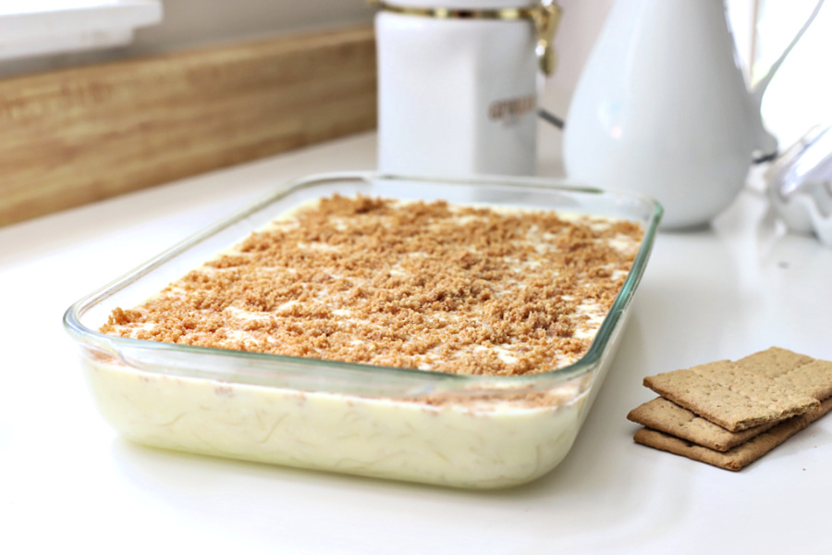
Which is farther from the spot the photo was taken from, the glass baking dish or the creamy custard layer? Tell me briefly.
The creamy custard layer, by depth.
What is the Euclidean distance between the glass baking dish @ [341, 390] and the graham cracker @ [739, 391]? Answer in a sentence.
My estimate is 20.5 centimeters.
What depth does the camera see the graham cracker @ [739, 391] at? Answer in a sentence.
That's 65.4 centimeters.
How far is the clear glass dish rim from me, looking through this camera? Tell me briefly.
Roughly 57.1 centimeters.
